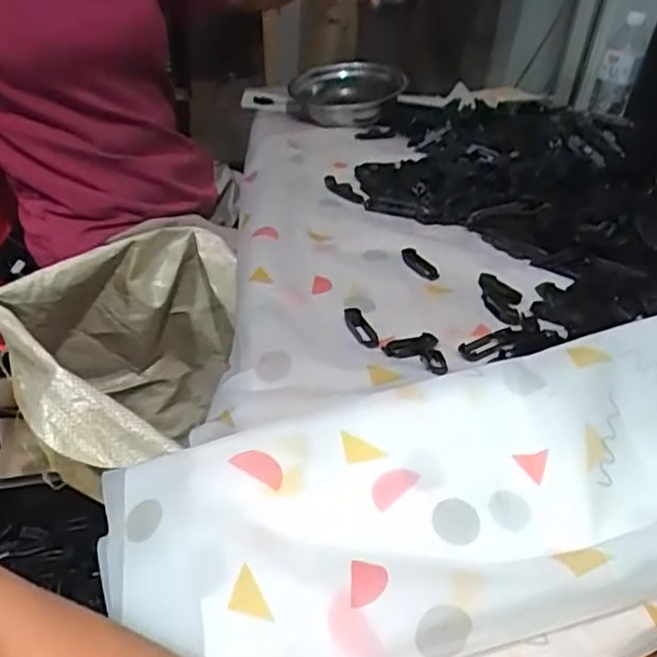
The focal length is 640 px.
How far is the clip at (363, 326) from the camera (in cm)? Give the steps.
Opposite edges: (346, 308), (374, 348)
Real size: about 4.6 cm
Size in the image = sqrt((374 - 346)^2 + (348 - 308)^2) = 49 px
Depth = focal length * real size / size in the image = 640 * 4.6 / 49 = 60.1 cm
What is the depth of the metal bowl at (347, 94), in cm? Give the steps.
Opposite edges: (287, 89), (406, 89)
Real size: about 20.6 cm
Size in the image = 406 - 287 = 119 px
Depth = focal length * real size / size in the image = 640 * 20.6 / 119 = 110.8 cm
